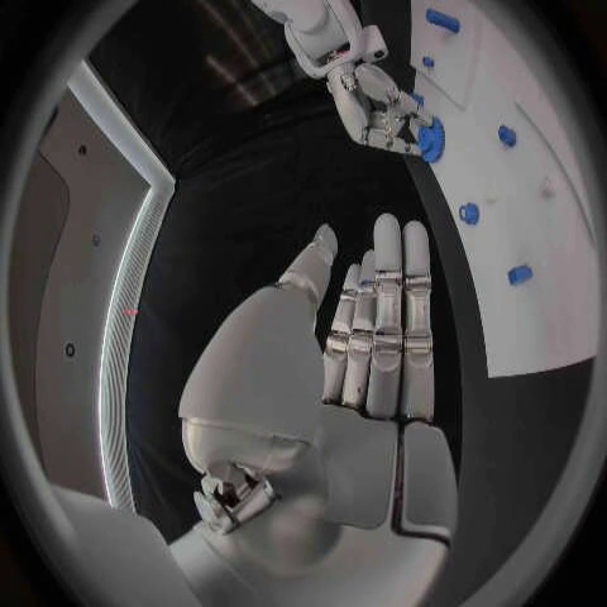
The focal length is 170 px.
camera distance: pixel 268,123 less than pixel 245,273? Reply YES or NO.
NO.
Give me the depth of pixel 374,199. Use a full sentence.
In this image, the depth of pixel 374,199 is roughly 70.7 centimetres.
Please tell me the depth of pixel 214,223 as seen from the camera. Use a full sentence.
The scene depth at pixel 214,223 is 95.6 centimetres.
